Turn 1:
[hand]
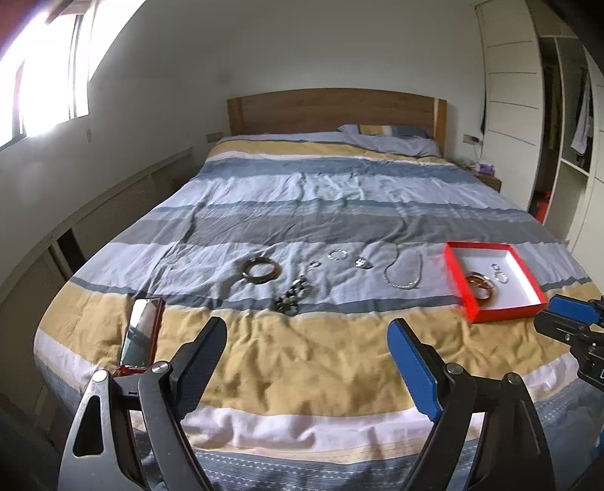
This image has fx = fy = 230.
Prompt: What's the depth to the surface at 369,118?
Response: Its depth is about 159.0 cm.

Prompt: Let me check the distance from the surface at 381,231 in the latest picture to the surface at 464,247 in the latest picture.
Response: My estimate is 22.0 cm.

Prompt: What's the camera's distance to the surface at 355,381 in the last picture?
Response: Its depth is about 25.7 cm.

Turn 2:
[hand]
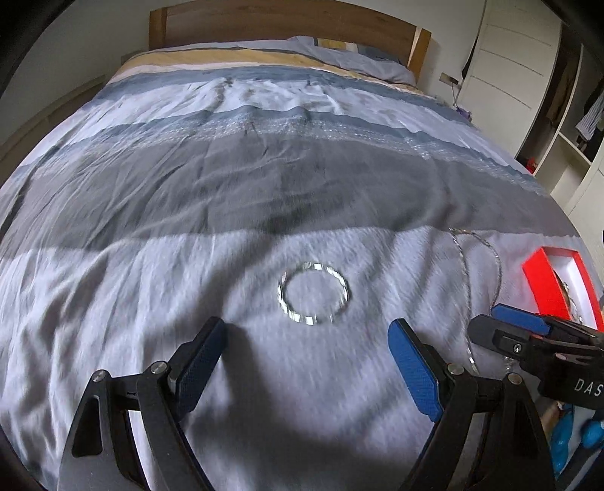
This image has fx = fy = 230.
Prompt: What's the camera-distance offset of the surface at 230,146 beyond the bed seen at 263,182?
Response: Looks like 3.2 cm.

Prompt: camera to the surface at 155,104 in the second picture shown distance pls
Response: 31.5 cm, roughly.

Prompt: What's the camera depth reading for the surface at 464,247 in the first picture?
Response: Depth: 45.7 cm.

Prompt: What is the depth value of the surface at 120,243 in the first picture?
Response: Approximately 57.2 cm.

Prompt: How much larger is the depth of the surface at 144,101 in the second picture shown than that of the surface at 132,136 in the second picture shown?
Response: That's about 11.8 cm.

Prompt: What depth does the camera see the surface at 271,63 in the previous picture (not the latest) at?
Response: Depth: 141.2 cm.

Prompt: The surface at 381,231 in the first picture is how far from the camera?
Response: That's 57.2 cm.

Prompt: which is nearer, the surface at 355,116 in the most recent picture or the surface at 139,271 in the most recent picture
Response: The surface at 139,271 in the most recent picture is in front.

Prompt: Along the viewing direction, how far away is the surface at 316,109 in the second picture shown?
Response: That's 32.9 cm.

